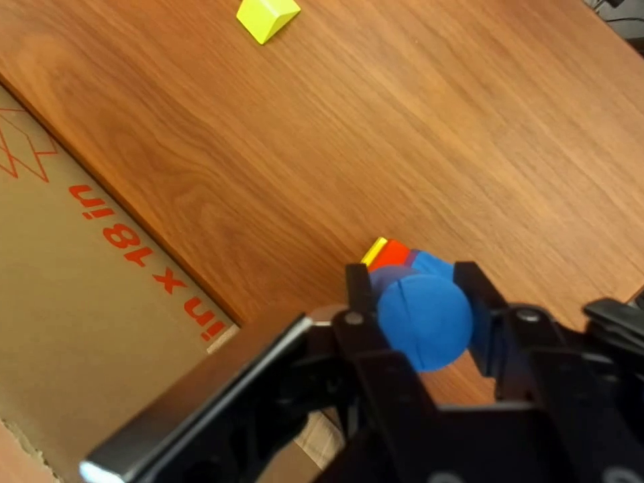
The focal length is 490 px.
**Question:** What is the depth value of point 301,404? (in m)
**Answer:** 0.120 m

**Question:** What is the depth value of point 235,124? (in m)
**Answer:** 0.388 m

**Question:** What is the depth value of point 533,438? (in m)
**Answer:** 0.087 m

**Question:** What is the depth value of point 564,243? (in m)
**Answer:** 0.368 m

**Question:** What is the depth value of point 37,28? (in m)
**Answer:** 0.399 m

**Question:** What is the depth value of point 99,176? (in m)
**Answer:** 0.404 m

